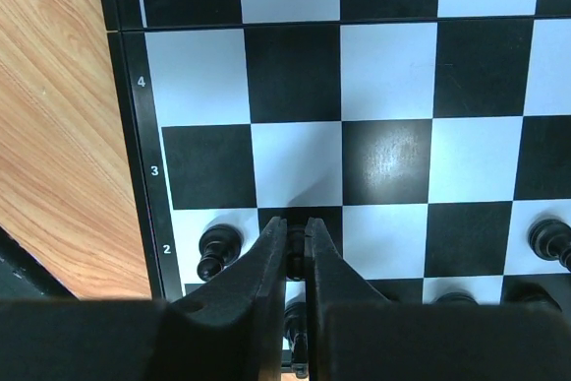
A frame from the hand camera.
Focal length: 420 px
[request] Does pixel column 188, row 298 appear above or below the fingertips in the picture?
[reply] In the picture, pixel column 188, row 298 is below the fingertips.
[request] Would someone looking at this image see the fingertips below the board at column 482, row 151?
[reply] Yes.
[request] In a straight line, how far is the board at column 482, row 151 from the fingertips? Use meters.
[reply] 0.070 m from the fingertips.
